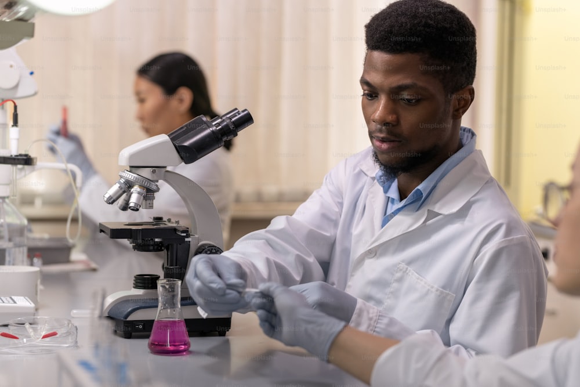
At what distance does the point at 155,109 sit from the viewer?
9.68 ft

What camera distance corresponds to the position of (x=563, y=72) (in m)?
3.24

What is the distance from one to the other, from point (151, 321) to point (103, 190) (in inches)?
61.2

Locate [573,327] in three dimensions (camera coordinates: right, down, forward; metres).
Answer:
(0.96, 0.45, 2.22)

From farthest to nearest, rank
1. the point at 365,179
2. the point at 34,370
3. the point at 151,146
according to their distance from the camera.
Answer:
the point at 365,179 → the point at 151,146 → the point at 34,370

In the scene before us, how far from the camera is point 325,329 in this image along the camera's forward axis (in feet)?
3.27

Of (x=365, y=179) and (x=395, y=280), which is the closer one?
(x=395, y=280)

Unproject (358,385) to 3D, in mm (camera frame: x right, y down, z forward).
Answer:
(110, 310, 1061)

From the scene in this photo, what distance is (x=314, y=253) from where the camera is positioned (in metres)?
1.58

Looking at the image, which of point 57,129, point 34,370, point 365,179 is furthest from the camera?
point 57,129

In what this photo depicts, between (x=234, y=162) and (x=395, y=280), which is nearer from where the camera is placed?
(x=395, y=280)

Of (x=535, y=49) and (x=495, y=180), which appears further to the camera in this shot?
(x=535, y=49)

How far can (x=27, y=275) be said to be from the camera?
5.16 feet

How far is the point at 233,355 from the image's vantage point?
1216mm

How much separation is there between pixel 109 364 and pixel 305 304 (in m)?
0.33

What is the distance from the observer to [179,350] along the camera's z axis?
1.20m

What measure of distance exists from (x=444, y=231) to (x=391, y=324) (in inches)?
9.0

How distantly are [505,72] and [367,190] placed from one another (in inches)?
95.0

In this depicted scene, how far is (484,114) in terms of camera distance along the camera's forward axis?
368cm

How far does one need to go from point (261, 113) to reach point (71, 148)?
1.03 meters

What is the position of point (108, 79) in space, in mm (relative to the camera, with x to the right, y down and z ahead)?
(-896, -565, 3242)

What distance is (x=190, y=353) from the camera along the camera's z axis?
47.8 inches

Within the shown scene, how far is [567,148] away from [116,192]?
260 centimetres
